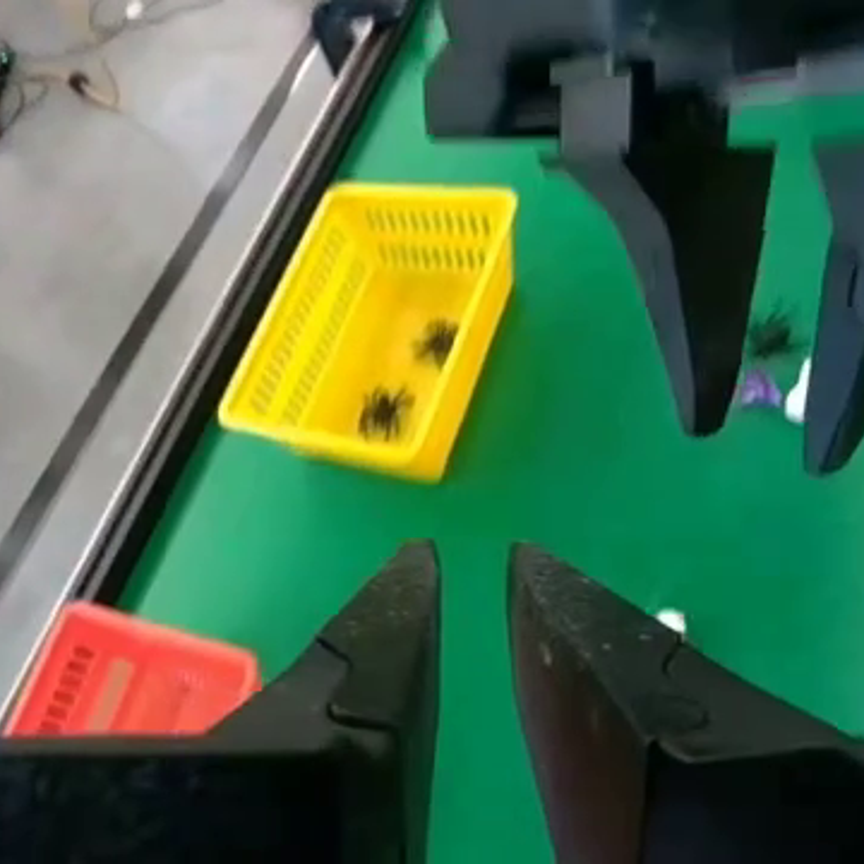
is the small black spider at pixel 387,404 left or right of the orange basket at pixel 133,680 in this picture?
Answer:
right
Based on this camera view, which vertical direction (up or down) moves the gripper away from the orange basket at pixel 133,680?
Answer:
up
Tell me if the small black spider is up or down from the orange basket at pixel 133,680 in this photo.
Answer:
up
